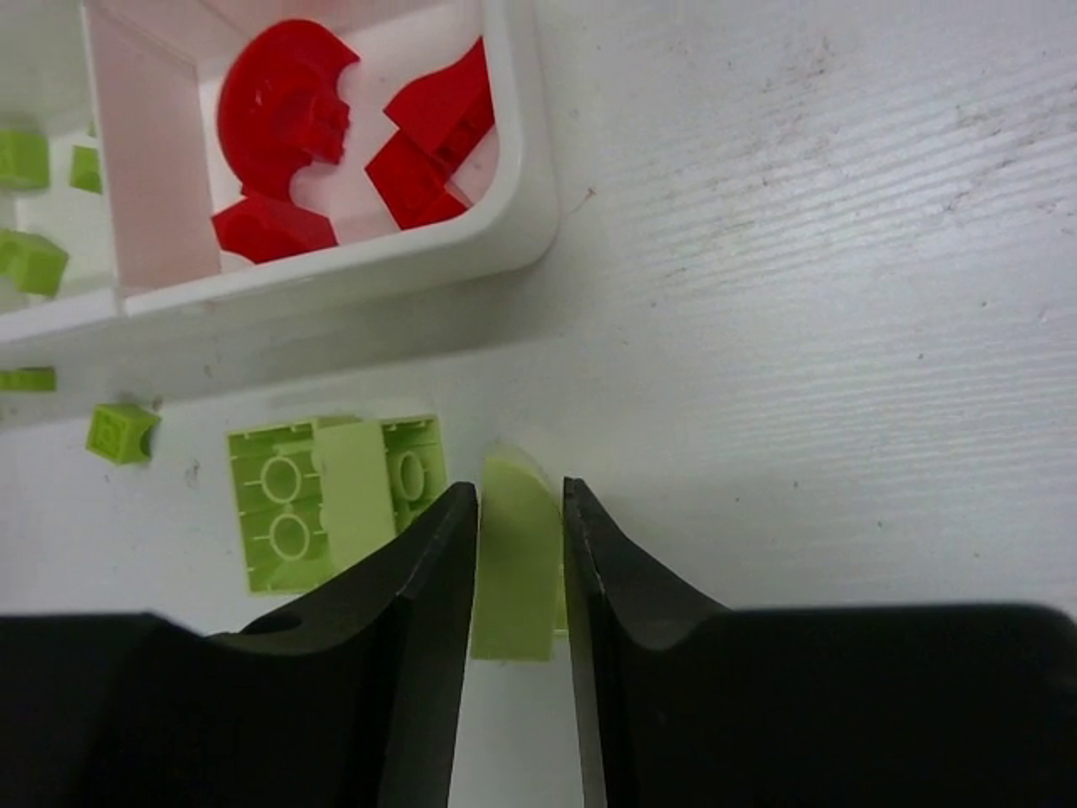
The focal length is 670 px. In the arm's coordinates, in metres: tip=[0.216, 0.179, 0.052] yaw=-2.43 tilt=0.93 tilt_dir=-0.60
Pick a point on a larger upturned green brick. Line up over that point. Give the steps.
Larger upturned green brick: pixel (328, 500)
Going straight down, the gripper lands at: (518, 494)
Gap right in the image ~ -0.052 m
Gap up in the image ~ -0.003 m
Image right, in the arm's axes = (cos(yaw), sin(yaw)) = (cos(-2.43), sin(-2.43)) = (-0.757, -0.653)
Image up, in the arm's axes = (-sin(yaw), cos(yaw)) = (0.653, -0.757)
Move = gap right * image right + gap up * image up = -0.052 * (-0.757, -0.653) + (-0.003) * (0.653, -0.757) = (0.037, 0.036) m
Target = tip + move = (0.216, 0.179) + (0.037, 0.036) = (0.253, 0.215) m
Length of the move = sqrt(0.037**2 + 0.036**2) = 0.052 m
Lined up before moving (within 0.02 m)? 0.052 >= 0.02, so no
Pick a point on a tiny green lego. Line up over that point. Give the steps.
Tiny green lego: pixel (122, 431)
Going straight down, the gripper lands at: (518, 494)
Gap right in the image ~ -0.147 m
Gap up in the image ~ 0.015 m
Image right, in the arm's axes = (cos(yaw), sin(yaw)) = (cos(-2.43), sin(-2.43)) = (-0.757, -0.653)
Image up, in the arm's axes = (-sin(yaw), cos(yaw)) = (0.653, -0.757)
Move = gap right * image right + gap up * image up = -0.147 * (-0.757, -0.653) + 0.015 * (0.653, -0.757) = (0.121, 0.085) m
Target = tip + move = (0.216, 0.179) + (0.121, 0.085) = (0.337, 0.264) m
Length of the move = sqrt(0.121**2 + 0.085**2) = 0.148 m
Lined up before moving (within 0.02 m)? 0.148 >= 0.02, so no
